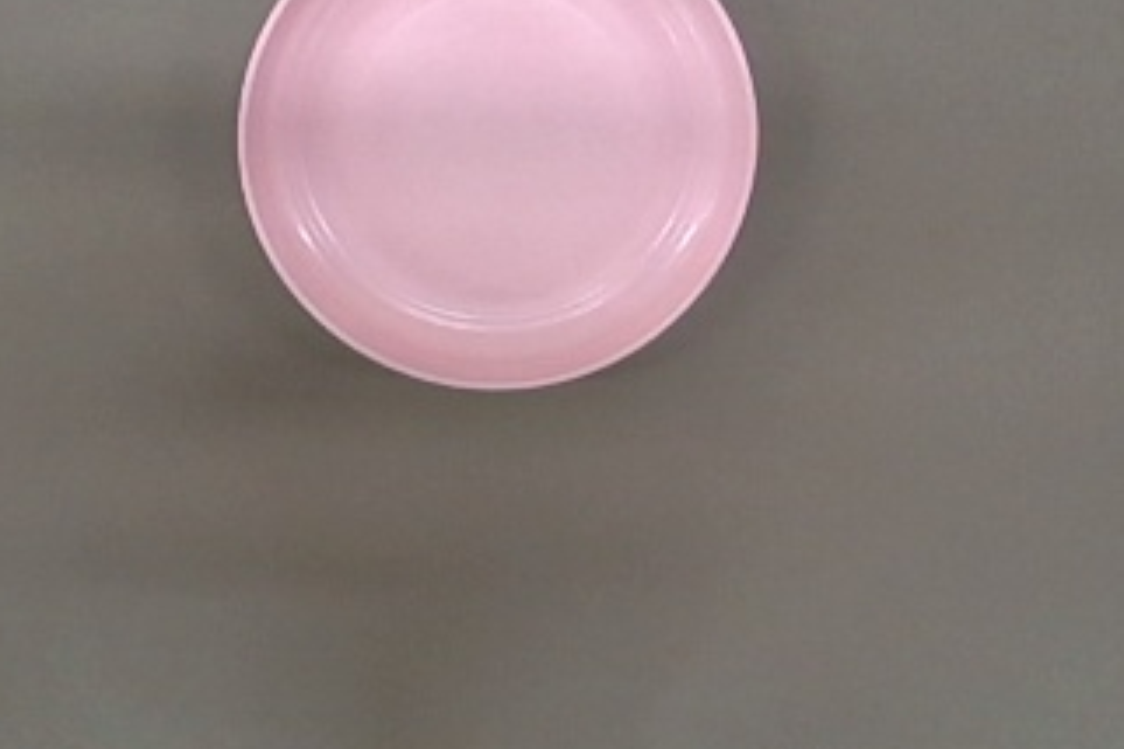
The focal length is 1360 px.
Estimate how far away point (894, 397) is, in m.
0.578
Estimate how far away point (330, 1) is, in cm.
51.2
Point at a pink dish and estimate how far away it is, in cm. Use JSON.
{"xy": [495, 131], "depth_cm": 53.6}
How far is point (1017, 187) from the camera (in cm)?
54.9
